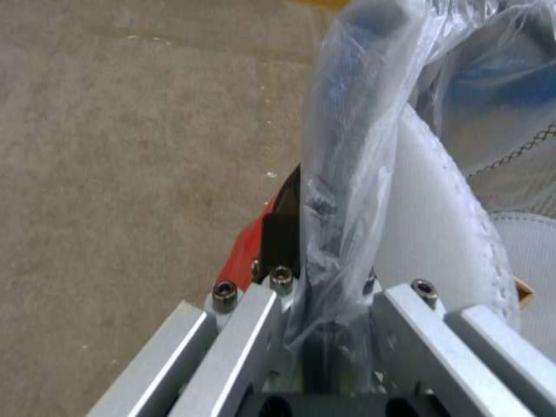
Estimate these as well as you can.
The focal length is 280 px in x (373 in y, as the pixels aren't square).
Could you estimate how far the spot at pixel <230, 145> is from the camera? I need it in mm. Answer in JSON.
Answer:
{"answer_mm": 650}
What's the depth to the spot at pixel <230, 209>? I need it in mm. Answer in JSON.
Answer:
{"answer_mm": 574}
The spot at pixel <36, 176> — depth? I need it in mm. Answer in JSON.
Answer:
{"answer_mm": 524}
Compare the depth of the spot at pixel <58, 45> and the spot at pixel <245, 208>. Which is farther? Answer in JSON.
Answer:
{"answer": "spot at pixel <58, 45>"}
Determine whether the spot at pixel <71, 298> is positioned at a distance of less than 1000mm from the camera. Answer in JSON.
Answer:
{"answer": true}
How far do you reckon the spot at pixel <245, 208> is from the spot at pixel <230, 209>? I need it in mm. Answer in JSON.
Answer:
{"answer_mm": 31}
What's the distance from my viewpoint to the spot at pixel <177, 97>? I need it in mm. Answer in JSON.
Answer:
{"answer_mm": 686}
